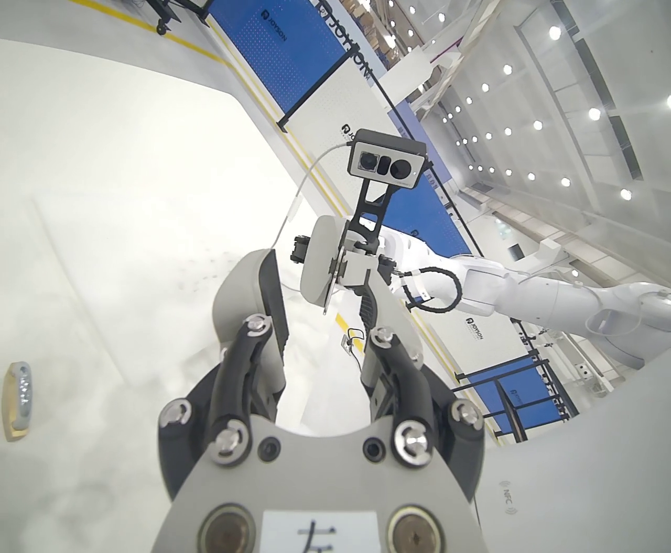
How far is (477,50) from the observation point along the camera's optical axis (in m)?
5.63

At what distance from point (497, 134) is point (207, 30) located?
7096 mm

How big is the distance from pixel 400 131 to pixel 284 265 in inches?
114.77

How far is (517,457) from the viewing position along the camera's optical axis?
31.4cm

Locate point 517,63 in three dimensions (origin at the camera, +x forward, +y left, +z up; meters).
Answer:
(5.001, -4.213, 4.686)

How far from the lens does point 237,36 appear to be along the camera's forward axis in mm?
2499

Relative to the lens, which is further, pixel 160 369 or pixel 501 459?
pixel 501 459

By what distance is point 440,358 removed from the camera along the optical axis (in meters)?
3.87

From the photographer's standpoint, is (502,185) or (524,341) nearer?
(524,341)

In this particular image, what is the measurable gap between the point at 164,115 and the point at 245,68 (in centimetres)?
310.9

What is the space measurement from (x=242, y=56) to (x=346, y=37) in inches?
44.49

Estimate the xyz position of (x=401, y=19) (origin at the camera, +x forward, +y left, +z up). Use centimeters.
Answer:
(616.8, -201.9, 685.8)

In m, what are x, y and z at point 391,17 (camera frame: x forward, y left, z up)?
(6.219, -1.767, 6.951)

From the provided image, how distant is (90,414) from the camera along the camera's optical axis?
178 mm

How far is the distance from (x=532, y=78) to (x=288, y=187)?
7.43 metres

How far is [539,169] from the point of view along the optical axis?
586.2 cm

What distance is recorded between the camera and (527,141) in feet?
18.89

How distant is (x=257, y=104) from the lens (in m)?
2.68

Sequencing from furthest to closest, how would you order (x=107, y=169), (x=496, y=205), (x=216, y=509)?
1. (x=496, y=205)
2. (x=107, y=169)
3. (x=216, y=509)

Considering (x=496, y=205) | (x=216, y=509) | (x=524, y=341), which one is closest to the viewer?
(x=216, y=509)

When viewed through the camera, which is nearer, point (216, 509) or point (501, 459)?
point (216, 509)

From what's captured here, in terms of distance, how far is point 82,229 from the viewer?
0.23 meters

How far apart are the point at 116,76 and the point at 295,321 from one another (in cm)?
46.9
